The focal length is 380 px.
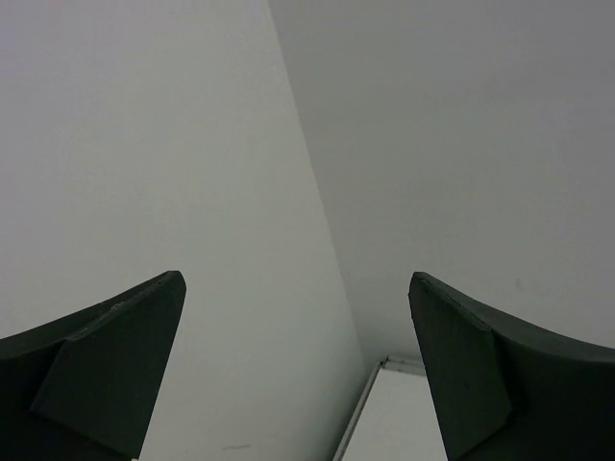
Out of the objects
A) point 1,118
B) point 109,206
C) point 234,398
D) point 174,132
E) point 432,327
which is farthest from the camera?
point 234,398

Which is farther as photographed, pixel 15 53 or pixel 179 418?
pixel 179 418

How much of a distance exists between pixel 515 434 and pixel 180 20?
56.7cm

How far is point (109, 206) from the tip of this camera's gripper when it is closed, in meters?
0.348

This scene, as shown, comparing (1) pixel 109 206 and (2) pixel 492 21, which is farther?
(2) pixel 492 21

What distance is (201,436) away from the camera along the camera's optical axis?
1.770 ft

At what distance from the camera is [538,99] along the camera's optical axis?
545 millimetres

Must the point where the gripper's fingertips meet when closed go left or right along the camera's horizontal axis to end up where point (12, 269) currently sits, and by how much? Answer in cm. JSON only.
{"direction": "left", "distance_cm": 26.5}

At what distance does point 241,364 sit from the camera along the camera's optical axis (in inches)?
24.17

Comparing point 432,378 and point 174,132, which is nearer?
point 432,378

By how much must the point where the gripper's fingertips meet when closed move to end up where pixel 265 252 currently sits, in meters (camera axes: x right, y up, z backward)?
(-0.072, -0.013, -0.514)

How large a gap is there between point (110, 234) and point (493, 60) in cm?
57.1

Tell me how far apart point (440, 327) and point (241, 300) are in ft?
1.724

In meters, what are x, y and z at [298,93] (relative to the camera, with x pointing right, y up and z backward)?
(-0.023, 0.272, -0.718)

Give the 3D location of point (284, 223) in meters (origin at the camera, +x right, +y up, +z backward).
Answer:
(-0.048, 0.023, -0.710)

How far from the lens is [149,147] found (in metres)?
0.457

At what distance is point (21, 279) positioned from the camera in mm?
344

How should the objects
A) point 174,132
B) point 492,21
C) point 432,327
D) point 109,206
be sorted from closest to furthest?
point 432,327 → point 109,206 → point 174,132 → point 492,21

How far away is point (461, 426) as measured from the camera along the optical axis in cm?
9.8

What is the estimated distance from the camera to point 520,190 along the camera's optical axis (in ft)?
2.030

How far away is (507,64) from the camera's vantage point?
0.542 m

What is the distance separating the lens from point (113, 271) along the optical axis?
0.421m

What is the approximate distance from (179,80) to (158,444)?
1.555 feet

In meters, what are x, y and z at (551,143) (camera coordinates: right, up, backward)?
(0.367, 0.140, -0.565)

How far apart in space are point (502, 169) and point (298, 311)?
45.1cm

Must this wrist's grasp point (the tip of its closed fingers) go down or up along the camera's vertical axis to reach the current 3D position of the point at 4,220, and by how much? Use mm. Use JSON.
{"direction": "up", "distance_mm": 30}

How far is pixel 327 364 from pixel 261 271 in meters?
0.329
